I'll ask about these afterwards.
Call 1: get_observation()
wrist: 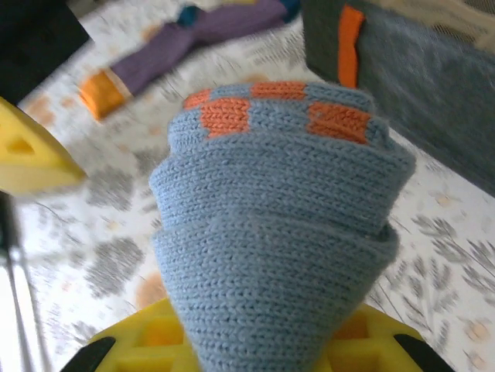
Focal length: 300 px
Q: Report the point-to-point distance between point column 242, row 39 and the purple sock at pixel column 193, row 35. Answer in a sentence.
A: The distance of point column 242, row 39 from the purple sock at pixel column 193, row 35 is about 6.6 centimeters.
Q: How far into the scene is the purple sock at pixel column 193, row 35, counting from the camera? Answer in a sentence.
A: By my estimate, the purple sock at pixel column 193, row 35 is 40.6 centimeters from the camera.
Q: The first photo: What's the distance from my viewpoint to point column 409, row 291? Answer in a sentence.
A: The distance from the camera to point column 409, row 291 is 23.0 centimeters.
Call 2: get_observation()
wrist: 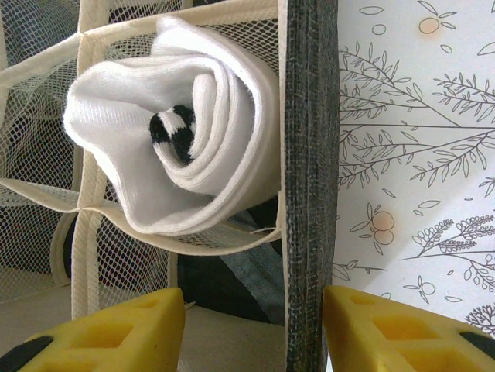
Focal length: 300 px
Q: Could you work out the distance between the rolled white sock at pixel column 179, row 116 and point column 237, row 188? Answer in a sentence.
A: Between the rolled white sock at pixel column 179, row 116 and point column 237, row 188, the distance is 2.9 centimeters.
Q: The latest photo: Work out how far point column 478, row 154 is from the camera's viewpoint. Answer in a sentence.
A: The camera's distance to point column 478, row 154 comes out to 13.7 centimeters.
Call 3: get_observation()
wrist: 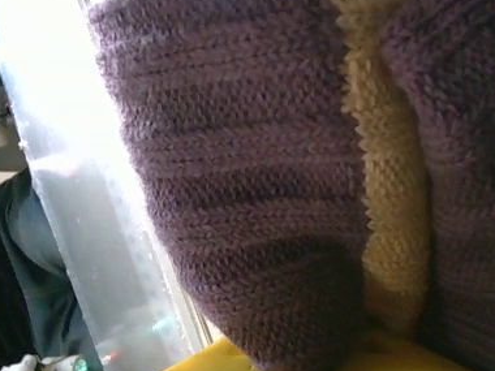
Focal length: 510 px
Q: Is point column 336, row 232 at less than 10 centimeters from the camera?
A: Yes
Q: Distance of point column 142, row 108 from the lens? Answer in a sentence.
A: Along the camera's viewing axis, point column 142, row 108 is 6.7 centimeters out.
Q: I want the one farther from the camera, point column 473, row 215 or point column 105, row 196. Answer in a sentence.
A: Of point column 473, row 215 and point column 105, row 196, the one farther from the camera is point column 105, row 196.
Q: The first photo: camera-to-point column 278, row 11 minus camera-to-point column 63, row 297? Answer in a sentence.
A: How much farther point column 278, row 11 is than point column 63, row 297 from the camera: 9.5 centimeters.
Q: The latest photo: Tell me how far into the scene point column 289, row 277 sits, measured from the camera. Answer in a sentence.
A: The camera's distance to point column 289, row 277 comes out to 6.8 centimeters.
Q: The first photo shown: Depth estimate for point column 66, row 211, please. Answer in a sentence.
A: The photo places point column 66, row 211 at a depth of 34.2 centimeters.
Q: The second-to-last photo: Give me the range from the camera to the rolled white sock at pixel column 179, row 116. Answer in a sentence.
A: The depth of the rolled white sock at pixel column 179, row 116 is 9.2 centimeters.
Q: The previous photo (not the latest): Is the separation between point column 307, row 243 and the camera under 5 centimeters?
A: No
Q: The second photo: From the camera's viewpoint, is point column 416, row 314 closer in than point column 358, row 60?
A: Yes
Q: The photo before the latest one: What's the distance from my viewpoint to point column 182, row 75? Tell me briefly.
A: Point column 182, row 75 sits 8.8 centimeters from the camera.
